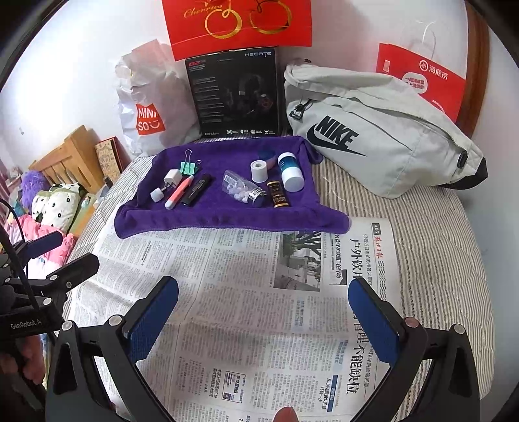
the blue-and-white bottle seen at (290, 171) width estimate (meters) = 0.035
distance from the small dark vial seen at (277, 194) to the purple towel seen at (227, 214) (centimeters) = 9.0
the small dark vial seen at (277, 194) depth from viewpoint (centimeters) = 32.0
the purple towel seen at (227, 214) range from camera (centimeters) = 28.0
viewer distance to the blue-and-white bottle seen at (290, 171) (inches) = 12.5
